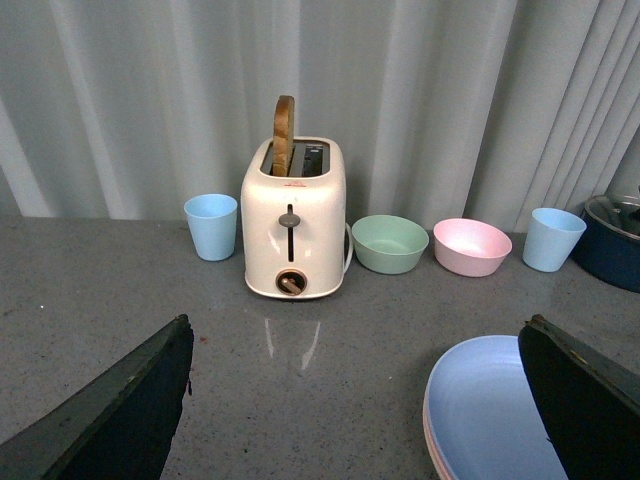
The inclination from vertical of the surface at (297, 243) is 1 deg.
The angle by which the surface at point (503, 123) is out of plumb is 5 deg.
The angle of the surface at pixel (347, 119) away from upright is 0 deg.
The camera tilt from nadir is 60 deg.
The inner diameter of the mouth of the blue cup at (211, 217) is 3 in.
